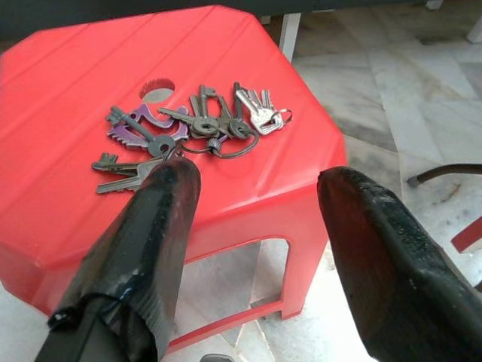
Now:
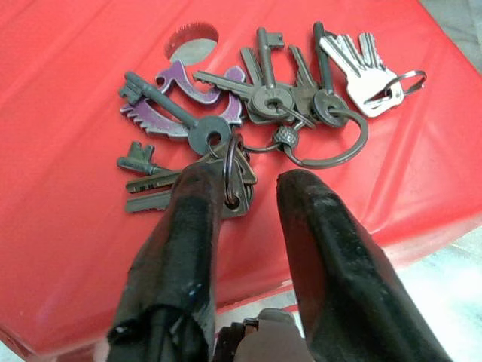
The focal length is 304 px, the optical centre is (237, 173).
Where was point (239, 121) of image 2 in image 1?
[186, 136]
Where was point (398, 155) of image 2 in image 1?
[279, 156]
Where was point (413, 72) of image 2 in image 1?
[285, 109]
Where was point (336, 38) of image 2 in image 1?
[246, 91]
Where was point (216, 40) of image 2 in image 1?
[173, 89]
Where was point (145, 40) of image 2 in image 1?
[125, 87]
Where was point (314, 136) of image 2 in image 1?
[230, 143]
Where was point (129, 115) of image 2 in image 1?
[113, 131]
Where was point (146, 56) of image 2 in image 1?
[125, 97]
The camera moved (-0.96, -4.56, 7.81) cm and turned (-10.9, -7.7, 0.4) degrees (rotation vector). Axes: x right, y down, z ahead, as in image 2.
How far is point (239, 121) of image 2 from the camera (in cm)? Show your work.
In image 1: (186, 136)
Lens distortion: small
With the camera's turn undone = (186, 136) rotated by (10.9, 7.7, -0.4) degrees = (226, 76)
Disparity in y = 76 − 121 = -45 px
Pixels from centre = 76 − 173 = -97 px
Depth = (focal length × move down − pixels from centre × move ahead) ÷ disparity = (304 × (-4.56) − (-97) × 7.81) ÷ (-45) = (-1386.24 − (-757.57)) ÷ (-45) = -628.67 ÷ (-45) = 14.0 cm
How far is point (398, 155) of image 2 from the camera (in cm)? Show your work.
In image 1: (279, 156)
Lens distortion: small
With the camera's turn undone = (279, 156) rotated by (10.9, 7.7, -0.4) degrees = (323, 95)
Disparity in x = 323 − 398 = -75 px
Pixels from centre = 323 − 237 = 86 px
Depth = (focal length × move right − pixels from centre × move ahead) ÷ disparity = (304 × (-0.96) − 86 × 7.81) ÷ (-75) = (-291.84 − 671.66) ÷ (-75) = -963.5 ÷ (-75) = 12.8 cm
